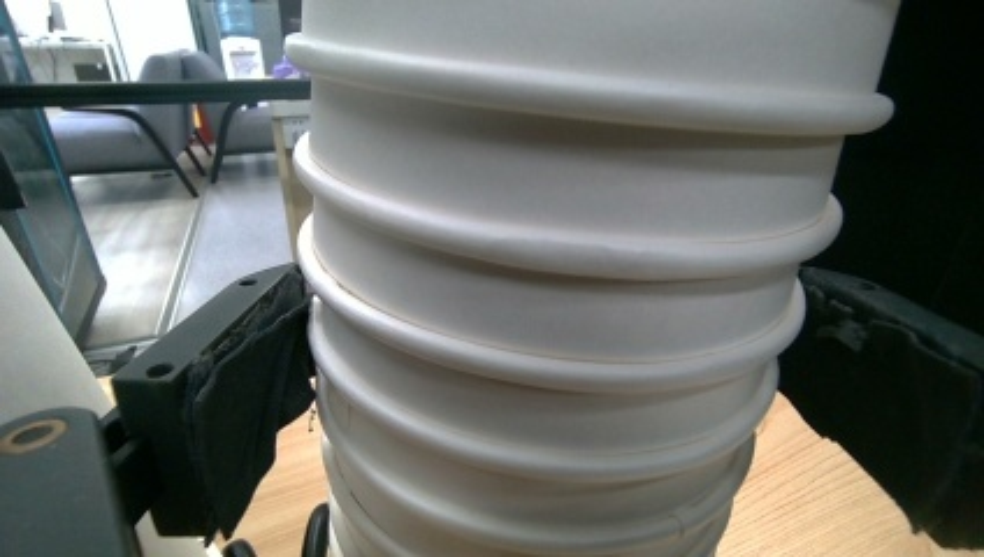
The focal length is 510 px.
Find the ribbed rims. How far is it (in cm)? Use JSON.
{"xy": [558, 349], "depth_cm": 5.1}
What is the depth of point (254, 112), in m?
3.088
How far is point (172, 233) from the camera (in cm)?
238.1
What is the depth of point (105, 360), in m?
1.461
